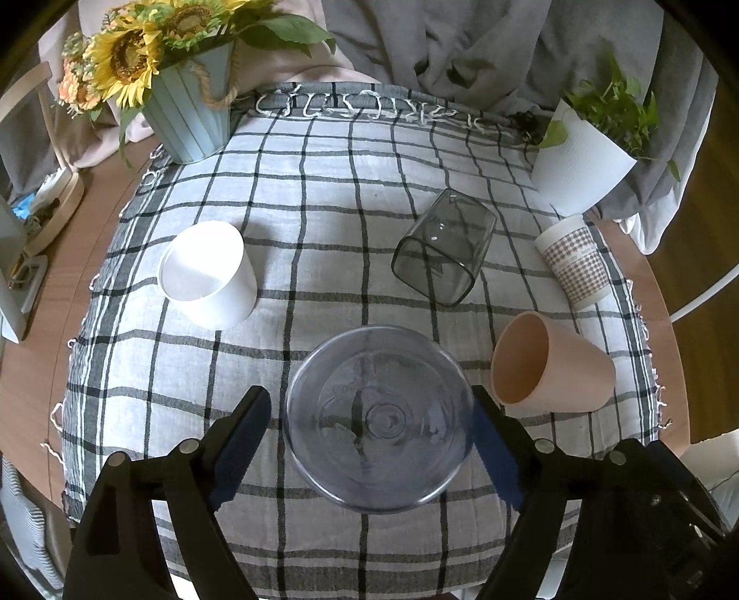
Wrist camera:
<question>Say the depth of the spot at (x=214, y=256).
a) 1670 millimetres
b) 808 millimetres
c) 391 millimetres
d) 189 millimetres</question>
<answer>d</answer>
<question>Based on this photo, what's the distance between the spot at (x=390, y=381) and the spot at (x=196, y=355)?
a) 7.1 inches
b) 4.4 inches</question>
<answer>a</answer>
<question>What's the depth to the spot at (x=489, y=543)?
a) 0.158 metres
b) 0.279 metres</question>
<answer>a</answer>
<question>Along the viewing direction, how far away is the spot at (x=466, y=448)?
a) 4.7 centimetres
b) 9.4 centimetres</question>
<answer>b</answer>
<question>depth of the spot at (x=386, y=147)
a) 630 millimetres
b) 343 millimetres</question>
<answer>b</answer>
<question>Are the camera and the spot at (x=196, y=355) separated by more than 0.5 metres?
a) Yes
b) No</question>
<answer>b</answer>
